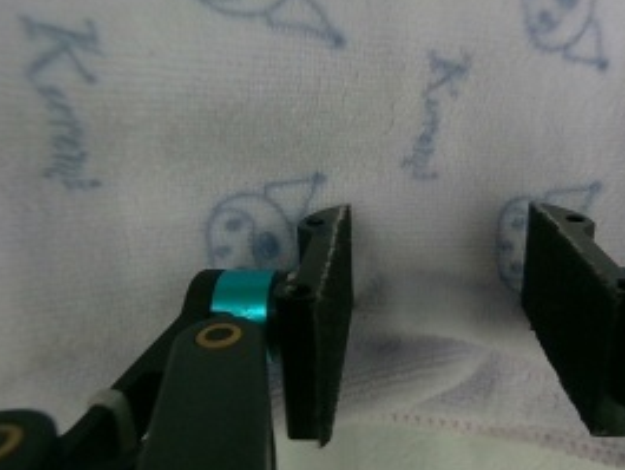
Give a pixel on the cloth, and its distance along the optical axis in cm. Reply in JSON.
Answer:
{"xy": [418, 76], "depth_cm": 12.0}

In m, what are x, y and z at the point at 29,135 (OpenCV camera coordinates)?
(-0.065, -0.023, 0.129)

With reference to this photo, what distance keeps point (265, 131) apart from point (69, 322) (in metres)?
0.07

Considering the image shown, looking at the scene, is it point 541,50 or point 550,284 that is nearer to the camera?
point 550,284

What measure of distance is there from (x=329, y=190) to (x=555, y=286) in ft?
0.20

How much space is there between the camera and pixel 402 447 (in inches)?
5.18

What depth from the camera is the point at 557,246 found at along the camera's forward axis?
8.3 cm

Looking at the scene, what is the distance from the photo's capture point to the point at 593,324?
0.07 metres

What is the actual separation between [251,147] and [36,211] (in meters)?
0.05

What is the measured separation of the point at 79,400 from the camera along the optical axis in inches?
4.79

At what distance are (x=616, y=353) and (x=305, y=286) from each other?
0.149 feet

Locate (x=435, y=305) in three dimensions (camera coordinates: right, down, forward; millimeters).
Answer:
(31, 18, 127)

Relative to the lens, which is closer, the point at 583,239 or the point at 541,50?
the point at 583,239

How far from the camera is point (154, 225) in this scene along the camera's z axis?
0.13 meters

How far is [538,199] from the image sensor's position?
123 mm

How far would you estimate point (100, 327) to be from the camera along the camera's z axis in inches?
5.35

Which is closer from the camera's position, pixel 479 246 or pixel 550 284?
pixel 550 284

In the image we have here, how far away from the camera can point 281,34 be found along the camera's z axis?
120 millimetres
